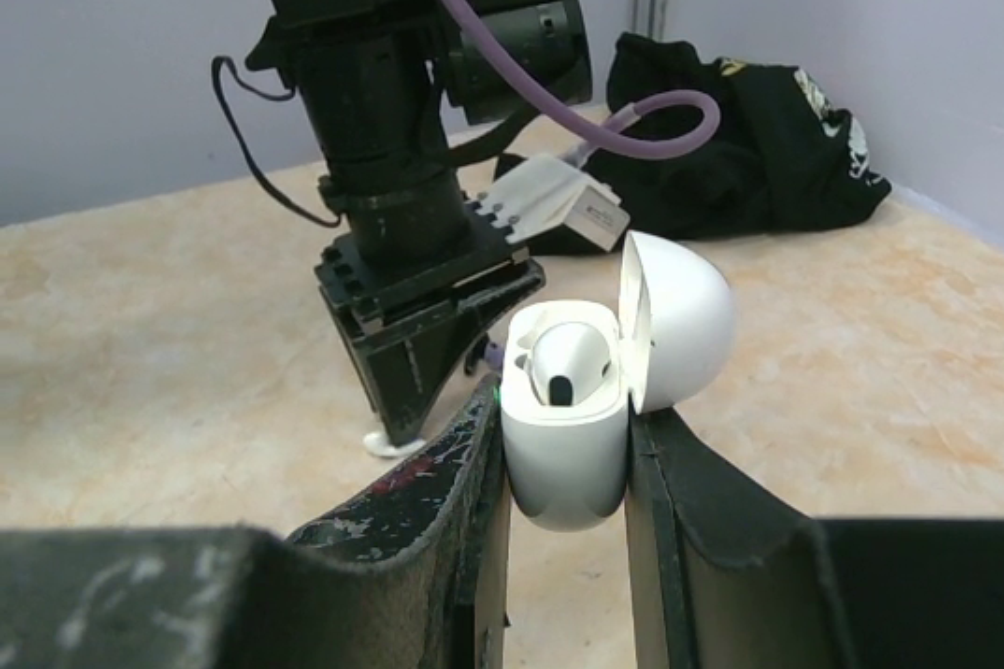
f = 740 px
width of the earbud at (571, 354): 0.5in
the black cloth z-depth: 23.4in
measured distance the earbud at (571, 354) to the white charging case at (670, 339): 0.7in
